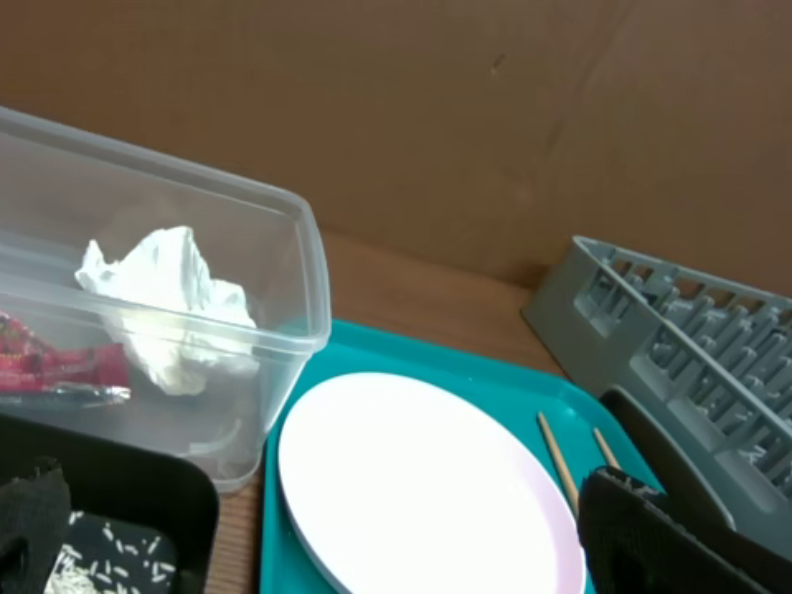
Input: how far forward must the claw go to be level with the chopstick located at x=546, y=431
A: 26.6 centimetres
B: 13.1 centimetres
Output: A
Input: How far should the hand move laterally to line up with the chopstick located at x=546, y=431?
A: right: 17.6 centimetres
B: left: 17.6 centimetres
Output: A
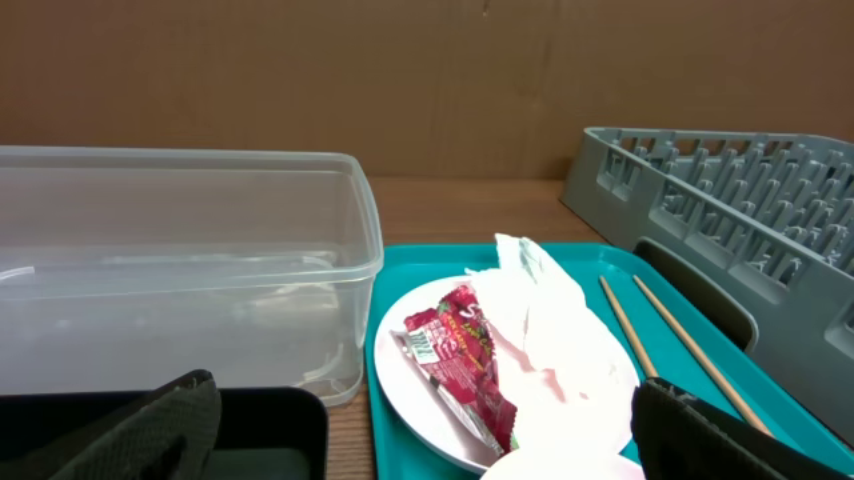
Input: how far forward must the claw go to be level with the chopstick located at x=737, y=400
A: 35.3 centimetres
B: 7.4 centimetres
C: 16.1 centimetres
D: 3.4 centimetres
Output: C
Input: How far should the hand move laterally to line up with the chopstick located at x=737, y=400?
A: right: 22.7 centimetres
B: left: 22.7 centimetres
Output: A
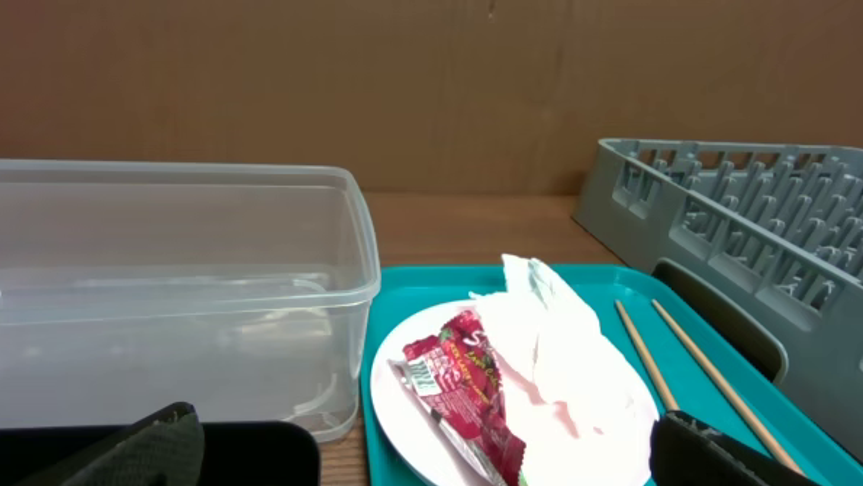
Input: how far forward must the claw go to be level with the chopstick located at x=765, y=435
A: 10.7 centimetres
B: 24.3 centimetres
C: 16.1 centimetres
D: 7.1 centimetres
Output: C
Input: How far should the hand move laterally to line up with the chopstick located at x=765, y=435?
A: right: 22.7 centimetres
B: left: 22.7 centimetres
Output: A
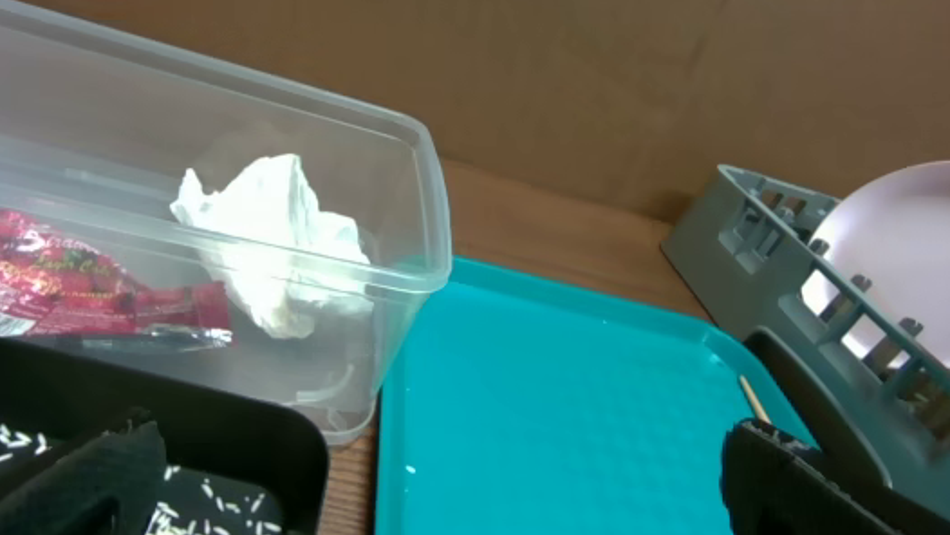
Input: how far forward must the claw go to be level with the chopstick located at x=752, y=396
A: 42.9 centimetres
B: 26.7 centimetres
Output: B
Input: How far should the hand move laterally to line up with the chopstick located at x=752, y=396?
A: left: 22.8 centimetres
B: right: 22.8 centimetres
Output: B
